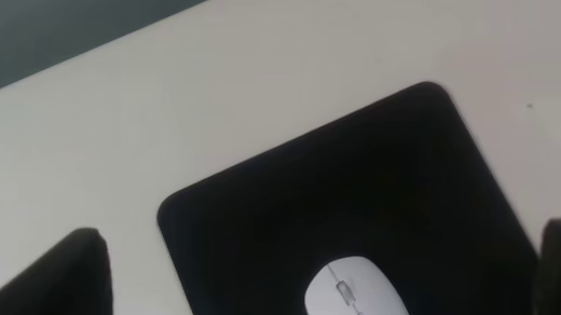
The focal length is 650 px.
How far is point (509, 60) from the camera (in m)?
0.512
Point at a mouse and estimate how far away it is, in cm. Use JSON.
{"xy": [364, 311], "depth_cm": 44.0}
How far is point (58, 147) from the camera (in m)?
0.501
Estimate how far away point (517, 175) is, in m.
0.484
